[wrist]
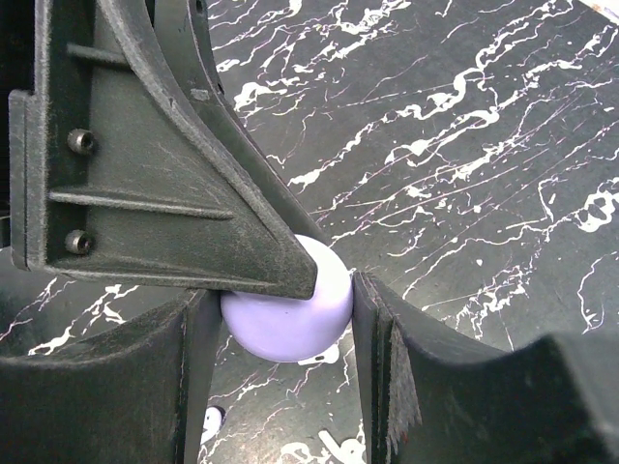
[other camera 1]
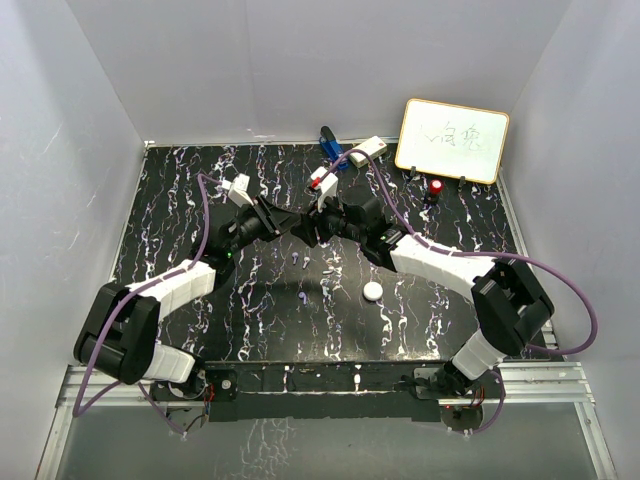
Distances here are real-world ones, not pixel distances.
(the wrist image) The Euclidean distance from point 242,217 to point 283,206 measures 2.9 cm.
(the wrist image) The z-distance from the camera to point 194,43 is 13.5 cm.
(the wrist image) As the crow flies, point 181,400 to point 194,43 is 11.7 cm.
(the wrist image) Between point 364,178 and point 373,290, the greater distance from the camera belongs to point 364,178.
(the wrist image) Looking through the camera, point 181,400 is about 9.5 cm away.
